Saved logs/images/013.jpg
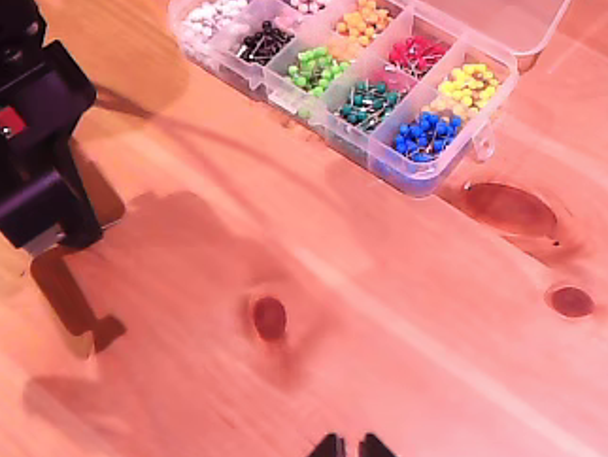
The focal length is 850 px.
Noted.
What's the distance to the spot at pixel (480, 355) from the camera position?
about 10.8 in
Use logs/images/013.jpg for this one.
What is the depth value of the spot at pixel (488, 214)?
about 11.9 in
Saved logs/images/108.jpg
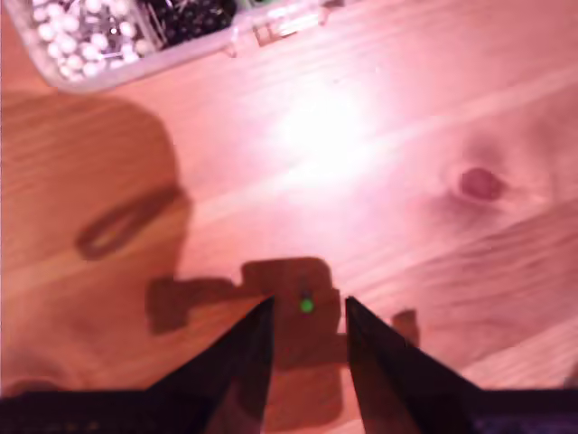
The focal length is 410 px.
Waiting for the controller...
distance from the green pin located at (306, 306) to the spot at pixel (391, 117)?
about 2.6 in
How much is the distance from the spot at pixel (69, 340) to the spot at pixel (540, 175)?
about 6.5 in
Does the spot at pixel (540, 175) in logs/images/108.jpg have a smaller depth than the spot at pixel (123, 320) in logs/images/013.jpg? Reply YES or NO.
YES
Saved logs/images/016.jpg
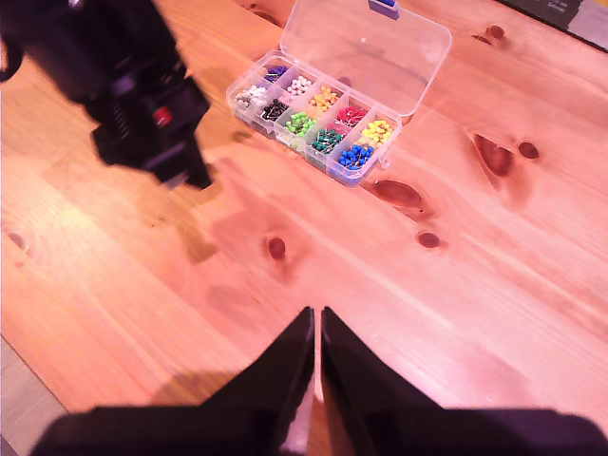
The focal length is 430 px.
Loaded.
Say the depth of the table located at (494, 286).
about 10.7 in
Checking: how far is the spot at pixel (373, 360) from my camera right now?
about 3.8 in
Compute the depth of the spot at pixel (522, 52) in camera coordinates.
about 14.4 in
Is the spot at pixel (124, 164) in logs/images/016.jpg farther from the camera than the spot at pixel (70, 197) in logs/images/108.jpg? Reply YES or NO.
YES
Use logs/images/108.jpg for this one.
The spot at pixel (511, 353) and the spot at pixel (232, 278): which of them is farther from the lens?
the spot at pixel (511, 353)
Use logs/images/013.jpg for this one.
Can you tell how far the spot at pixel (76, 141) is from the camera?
about 13.0 in
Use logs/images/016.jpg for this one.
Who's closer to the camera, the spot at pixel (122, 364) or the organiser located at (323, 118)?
the spot at pixel (122, 364)
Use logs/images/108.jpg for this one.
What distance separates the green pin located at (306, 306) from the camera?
about 5.3 in
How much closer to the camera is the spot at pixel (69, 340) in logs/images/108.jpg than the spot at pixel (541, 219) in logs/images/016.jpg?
6.6 in
